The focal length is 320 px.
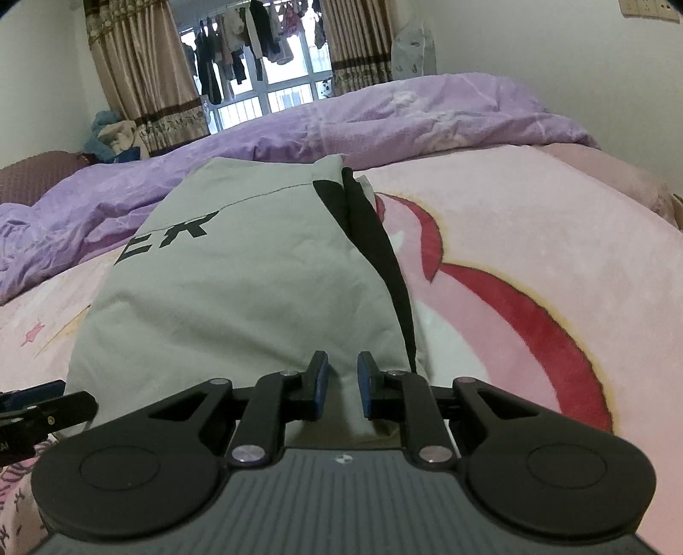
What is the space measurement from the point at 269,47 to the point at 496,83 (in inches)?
111.48

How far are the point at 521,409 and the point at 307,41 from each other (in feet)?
12.547

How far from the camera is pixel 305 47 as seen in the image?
2806 mm

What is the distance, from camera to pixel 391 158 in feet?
1.506

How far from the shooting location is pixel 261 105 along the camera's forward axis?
330.5cm

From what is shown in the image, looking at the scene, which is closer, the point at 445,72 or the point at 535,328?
the point at 535,328

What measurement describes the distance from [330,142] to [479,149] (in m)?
0.245

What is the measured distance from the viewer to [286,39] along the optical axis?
2442mm

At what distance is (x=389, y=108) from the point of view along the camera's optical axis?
22.56 inches

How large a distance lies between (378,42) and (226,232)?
8.365 feet

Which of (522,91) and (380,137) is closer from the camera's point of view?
(380,137)

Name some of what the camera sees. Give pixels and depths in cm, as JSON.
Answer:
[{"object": "garment", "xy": [239, 273], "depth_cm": 17.5}, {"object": "pink blanket", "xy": [534, 239], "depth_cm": 23.5}]

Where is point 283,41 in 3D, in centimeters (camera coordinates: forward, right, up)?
(244.4, -61.0, 247.4)

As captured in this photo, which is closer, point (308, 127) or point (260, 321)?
point (260, 321)

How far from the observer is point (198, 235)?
22.2 centimetres

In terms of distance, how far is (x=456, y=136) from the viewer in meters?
0.450

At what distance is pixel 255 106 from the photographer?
3.290 m

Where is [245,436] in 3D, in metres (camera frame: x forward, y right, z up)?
(0.061, -0.021, -0.032)
